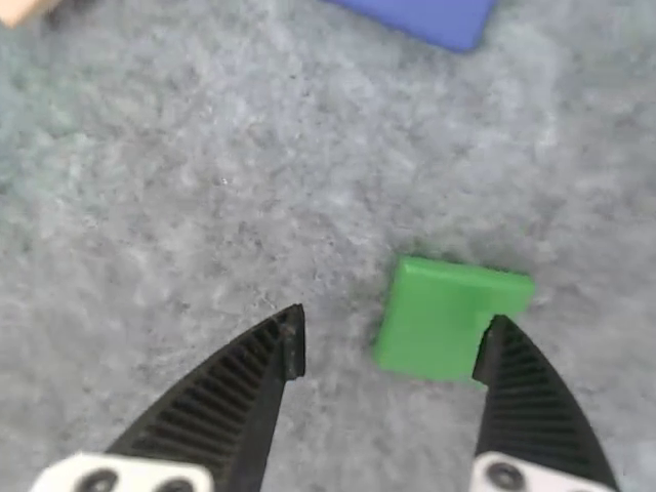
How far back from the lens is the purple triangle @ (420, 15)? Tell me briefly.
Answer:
The purple triangle @ (420, 15) sits 10 cm from the camera.
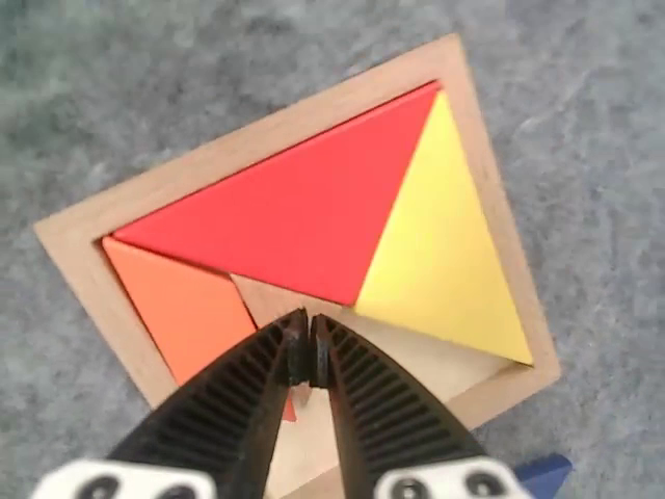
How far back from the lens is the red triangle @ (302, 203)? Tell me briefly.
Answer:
The red triangle @ (302, 203) sits 14 cm from the camera.
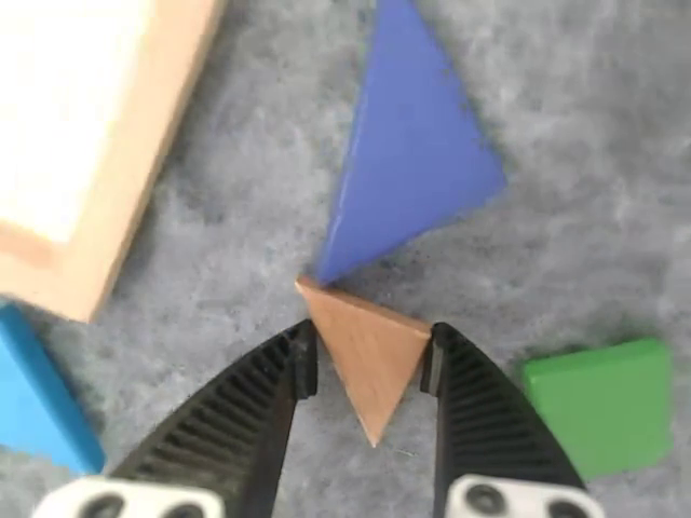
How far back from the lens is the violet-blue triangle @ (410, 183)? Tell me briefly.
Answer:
The violet-blue triangle @ (410, 183) sits 12 cm from the camera.
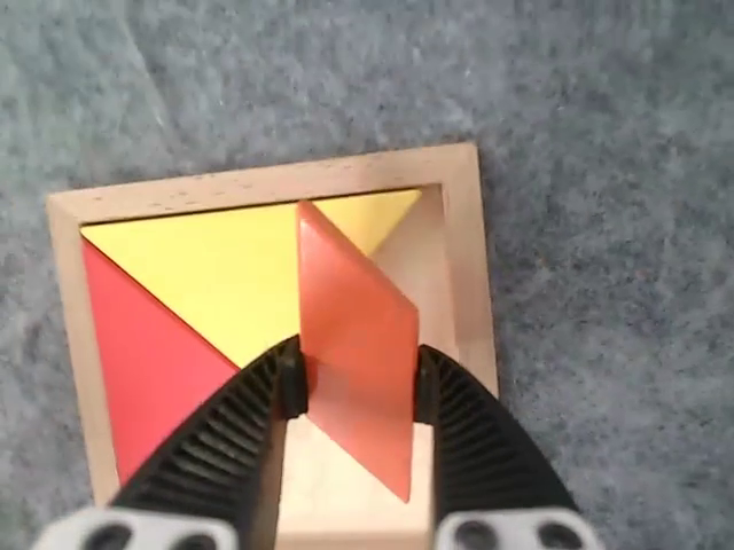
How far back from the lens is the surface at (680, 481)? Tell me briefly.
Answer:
The surface at (680, 481) sits 14 cm from the camera.
